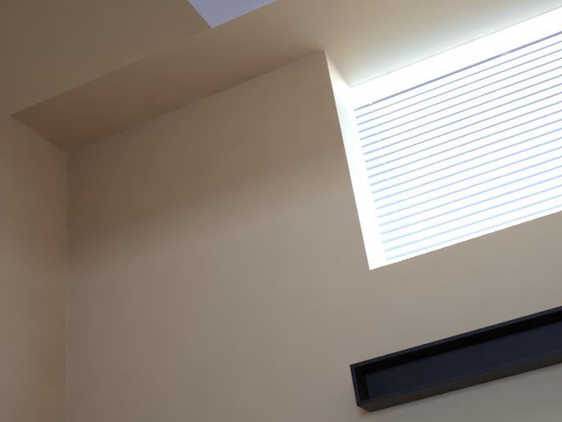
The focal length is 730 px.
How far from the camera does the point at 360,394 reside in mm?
3686

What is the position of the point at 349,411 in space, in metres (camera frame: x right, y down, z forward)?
(0.36, 1.06, 3.85)

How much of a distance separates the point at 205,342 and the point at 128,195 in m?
1.31

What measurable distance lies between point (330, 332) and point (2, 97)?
6.71ft

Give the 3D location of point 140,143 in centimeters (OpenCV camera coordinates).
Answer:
(-99, -47, 529)

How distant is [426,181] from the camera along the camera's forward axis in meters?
4.59

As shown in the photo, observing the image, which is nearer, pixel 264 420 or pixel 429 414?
pixel 429 414

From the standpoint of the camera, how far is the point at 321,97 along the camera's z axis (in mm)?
4757

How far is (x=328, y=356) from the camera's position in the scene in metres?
4.03

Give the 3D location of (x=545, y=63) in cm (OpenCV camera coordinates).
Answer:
(166, -93, 454)

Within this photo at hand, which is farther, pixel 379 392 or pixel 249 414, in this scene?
pixel 249 414

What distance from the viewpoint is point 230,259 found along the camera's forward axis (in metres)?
4.57

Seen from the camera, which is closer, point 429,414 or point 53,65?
point 53,65

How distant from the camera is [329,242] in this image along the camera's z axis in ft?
14.1

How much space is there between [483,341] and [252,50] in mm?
2396

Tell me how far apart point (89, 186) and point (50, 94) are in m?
2.16

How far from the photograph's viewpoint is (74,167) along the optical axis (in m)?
5.48

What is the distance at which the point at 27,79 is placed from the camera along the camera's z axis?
124 inches

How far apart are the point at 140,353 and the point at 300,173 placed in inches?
58.4

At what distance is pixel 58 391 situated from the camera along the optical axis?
465 cm

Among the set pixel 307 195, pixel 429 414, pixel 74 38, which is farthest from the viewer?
pixel 307 195

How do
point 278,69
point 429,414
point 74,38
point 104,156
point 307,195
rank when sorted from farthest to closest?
point 104,156
point 278,69
point 307,195
point 429,414
point 74,38

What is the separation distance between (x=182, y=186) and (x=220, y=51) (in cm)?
92
